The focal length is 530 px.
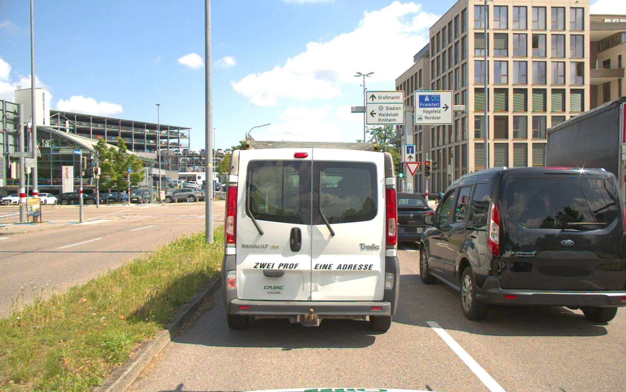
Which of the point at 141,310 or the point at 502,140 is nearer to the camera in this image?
the point at 141,310

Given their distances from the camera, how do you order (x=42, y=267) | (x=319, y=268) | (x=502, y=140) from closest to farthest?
(x=319, y=268) < (x=42, y=267) < (x=502, y=140)

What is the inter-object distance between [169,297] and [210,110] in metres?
7.24

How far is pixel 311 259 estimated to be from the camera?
5.21m

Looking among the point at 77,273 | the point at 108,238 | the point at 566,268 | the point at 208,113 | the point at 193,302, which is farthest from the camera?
the point at 108,238

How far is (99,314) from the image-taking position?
595cm

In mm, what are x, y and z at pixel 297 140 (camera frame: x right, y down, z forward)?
(-211, -507, 5419)

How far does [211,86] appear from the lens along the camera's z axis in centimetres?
1291

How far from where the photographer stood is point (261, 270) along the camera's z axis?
5.22m

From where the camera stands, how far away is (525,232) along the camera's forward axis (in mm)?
5802

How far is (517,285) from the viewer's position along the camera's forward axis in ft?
18.9

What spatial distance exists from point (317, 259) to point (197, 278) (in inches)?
133

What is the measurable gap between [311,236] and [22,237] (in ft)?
56.1

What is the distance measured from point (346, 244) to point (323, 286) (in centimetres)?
46

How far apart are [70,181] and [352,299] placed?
6387 cm

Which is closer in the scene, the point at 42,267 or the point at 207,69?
the point at 42,267

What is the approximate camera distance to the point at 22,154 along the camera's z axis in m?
28.2

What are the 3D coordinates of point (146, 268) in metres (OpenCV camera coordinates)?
(-2.91, 1.21, 8.90)

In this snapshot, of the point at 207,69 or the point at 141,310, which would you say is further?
the point at 207,69

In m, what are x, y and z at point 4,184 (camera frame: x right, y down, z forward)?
(-42.40, -1.11, 71.04)

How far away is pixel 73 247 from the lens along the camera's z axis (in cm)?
1521

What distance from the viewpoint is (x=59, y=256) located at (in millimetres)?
12855

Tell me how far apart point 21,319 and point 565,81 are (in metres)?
77.5
